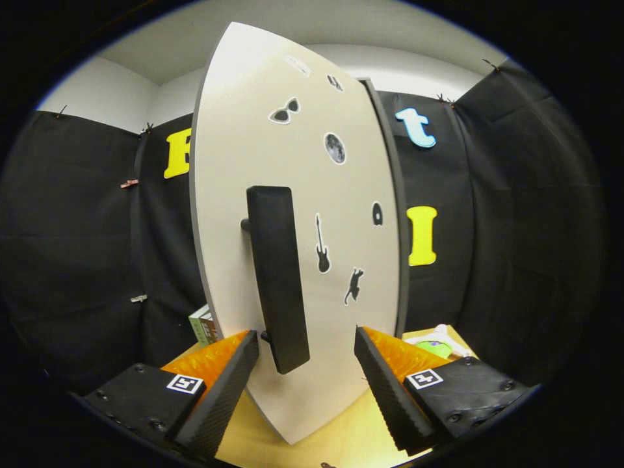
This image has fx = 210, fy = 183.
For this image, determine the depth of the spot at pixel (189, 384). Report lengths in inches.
That's 2.2 in.

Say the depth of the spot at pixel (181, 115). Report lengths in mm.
It's roughly 983 mm from the lens.

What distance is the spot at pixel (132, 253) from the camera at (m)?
That's 0.870 m.

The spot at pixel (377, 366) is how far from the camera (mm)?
The spot at pixel (377, 366) sits about 88 mm away.

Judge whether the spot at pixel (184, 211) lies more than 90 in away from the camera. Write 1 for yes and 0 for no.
0

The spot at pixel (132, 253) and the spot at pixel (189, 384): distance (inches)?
~49.2 in

